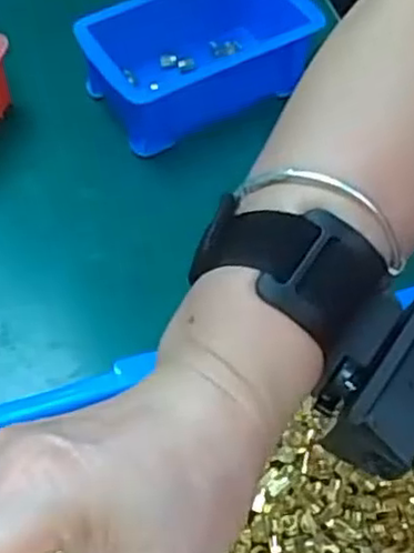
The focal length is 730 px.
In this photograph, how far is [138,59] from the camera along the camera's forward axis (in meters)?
0.55

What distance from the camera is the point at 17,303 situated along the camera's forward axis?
0.44 metres

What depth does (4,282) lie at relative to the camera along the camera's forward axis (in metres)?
0.45

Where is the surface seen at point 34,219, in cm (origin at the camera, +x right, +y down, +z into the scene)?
(-11.5, -3.7, 48.4)

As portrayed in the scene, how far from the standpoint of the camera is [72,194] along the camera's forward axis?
1.643ft

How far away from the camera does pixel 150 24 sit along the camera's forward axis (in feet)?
1.78

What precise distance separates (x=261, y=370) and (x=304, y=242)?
41 mm

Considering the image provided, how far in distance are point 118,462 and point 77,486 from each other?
14mm

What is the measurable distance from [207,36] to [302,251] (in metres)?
0.39

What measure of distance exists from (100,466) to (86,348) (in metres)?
0.25

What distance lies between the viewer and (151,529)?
0.619 feet

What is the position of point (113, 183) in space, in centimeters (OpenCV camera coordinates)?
(-6.5, -6.2, 50.6)

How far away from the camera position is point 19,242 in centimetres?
46.9

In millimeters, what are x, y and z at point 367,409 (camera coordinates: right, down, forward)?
(50, 43, 235)

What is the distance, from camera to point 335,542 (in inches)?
12.96

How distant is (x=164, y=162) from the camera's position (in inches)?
20.20
